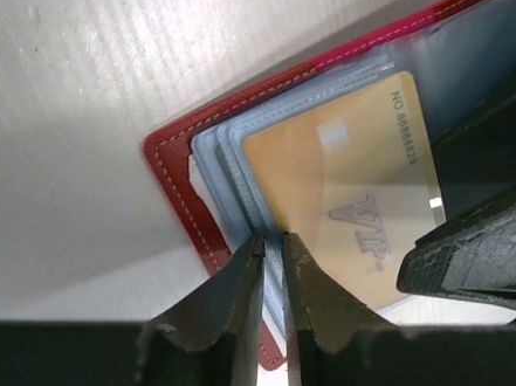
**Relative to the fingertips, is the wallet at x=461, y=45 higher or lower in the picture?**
higher

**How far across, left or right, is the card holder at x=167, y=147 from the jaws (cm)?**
3.0 centimetres left

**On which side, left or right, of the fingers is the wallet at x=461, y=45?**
right

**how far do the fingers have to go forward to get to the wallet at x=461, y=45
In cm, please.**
4.9 centimetres

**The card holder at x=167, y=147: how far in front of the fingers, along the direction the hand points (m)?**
0.013 metres

